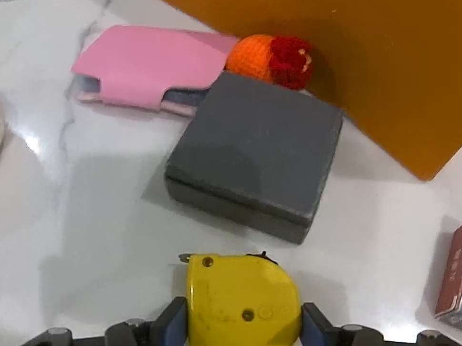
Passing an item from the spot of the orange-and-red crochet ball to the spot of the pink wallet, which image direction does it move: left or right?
Left
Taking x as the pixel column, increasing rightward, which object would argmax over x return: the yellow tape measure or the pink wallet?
The yellow tape measure
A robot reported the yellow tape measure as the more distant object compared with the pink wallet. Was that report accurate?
No
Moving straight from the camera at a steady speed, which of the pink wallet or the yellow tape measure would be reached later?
The pink wallet
